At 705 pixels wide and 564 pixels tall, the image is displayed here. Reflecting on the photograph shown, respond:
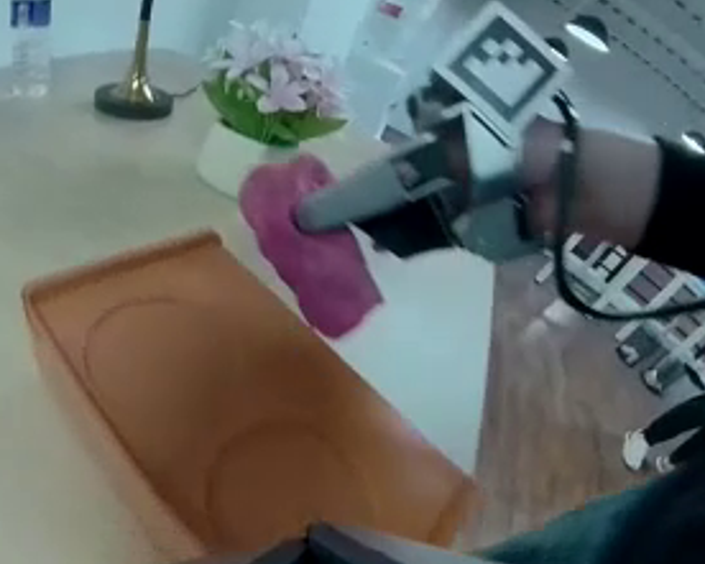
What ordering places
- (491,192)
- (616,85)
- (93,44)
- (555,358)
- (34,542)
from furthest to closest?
(616,85) → (555,358) → (93,44) → (491,192) → (34,542)

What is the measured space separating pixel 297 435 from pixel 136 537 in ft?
0.35

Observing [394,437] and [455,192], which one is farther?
[455,192]

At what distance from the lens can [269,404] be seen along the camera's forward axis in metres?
0.18

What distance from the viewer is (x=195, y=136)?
563mm

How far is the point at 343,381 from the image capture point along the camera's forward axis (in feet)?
0.71

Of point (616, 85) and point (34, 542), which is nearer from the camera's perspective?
point (34, 542)

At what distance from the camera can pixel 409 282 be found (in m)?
0.48

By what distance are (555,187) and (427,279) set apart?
0.911 ft

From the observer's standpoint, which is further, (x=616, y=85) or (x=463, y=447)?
(x=616, y=85)

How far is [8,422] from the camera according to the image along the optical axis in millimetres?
166

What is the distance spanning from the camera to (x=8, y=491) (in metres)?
0.14

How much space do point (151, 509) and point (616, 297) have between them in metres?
4.33

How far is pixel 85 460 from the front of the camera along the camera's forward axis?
0.569 ft

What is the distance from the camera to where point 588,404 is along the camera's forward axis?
2110mm

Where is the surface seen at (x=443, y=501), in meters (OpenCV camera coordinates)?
(0.052, 0.118, 0.188)

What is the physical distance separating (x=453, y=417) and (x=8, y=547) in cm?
34.3

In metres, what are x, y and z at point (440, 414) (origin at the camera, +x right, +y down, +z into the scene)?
(0.081, 0.117, 0.331)

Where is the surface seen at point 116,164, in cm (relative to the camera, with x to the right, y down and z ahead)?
(-28.7, -15.5, 42.4)

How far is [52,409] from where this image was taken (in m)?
0.19

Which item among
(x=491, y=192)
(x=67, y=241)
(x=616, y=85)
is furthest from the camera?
(x=616, y=85)

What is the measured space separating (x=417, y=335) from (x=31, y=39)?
70.3 centimetres

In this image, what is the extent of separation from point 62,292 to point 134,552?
14.9cm
